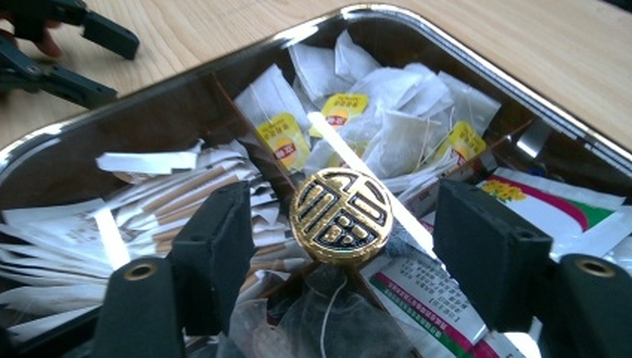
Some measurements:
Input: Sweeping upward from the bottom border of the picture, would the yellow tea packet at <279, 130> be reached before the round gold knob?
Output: no
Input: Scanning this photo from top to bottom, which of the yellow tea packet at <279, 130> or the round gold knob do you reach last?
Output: the round gold knob
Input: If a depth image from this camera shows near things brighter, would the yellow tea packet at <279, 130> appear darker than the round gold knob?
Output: yes
